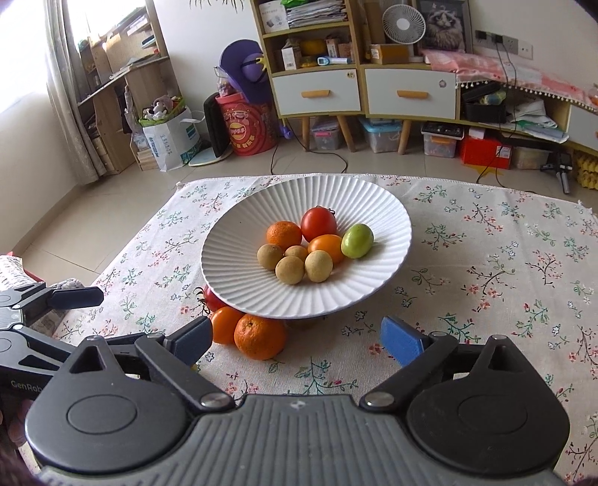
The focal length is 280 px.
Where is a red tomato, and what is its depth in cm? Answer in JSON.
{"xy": [318, 221], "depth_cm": 28.0}
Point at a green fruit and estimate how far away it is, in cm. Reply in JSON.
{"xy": [358, 240], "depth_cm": 24.1}
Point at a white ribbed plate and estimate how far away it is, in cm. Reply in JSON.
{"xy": [231, 270], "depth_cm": 26.2}
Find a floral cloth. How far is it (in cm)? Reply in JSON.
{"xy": [501, 260], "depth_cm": 24.1}
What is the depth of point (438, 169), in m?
0.976
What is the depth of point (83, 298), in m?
0.193
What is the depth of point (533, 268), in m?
0.220
